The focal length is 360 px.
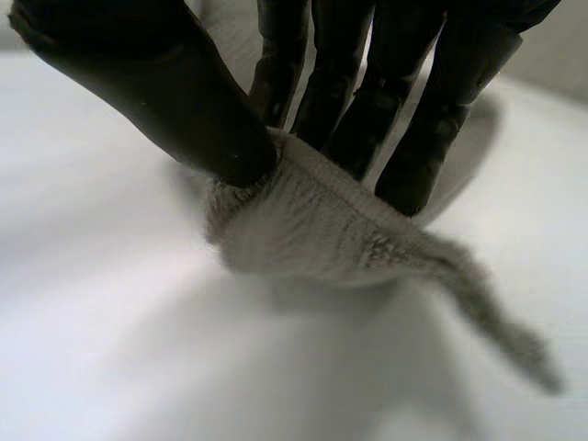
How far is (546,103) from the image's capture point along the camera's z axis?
51.9 centimetres

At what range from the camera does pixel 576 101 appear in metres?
0.553

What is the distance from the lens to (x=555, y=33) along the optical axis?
0.553 m

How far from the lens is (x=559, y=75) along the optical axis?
0.565m

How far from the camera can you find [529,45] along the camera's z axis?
0.582 meters

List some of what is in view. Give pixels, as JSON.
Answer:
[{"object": "towel", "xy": [312, 221]}]

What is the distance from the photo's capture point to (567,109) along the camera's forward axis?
51.3cm
